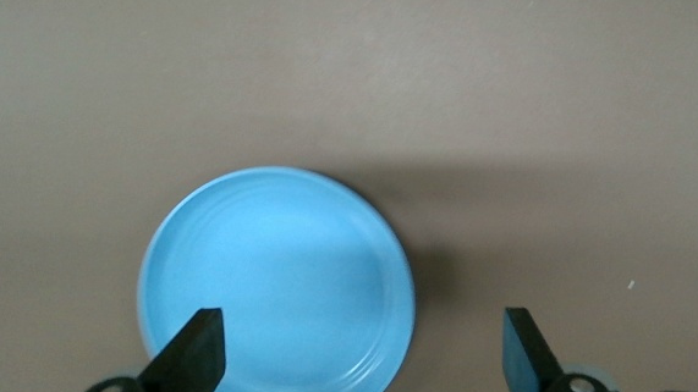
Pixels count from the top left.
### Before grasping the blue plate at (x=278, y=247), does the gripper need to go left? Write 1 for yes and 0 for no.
1

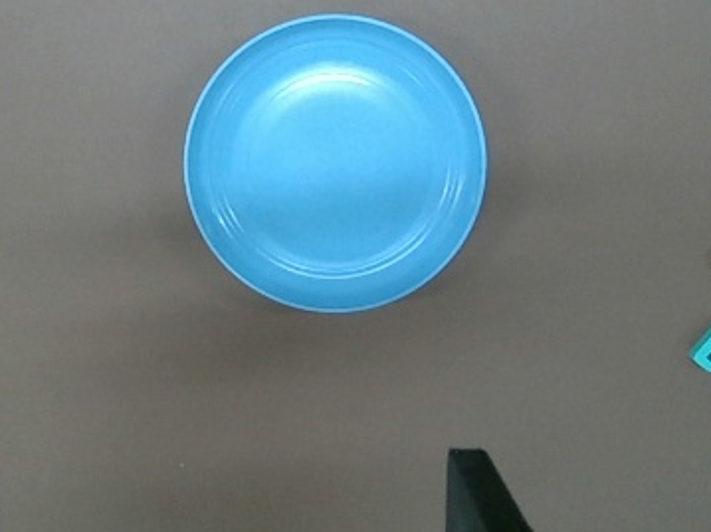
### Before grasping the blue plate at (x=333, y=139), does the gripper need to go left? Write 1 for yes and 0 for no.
0

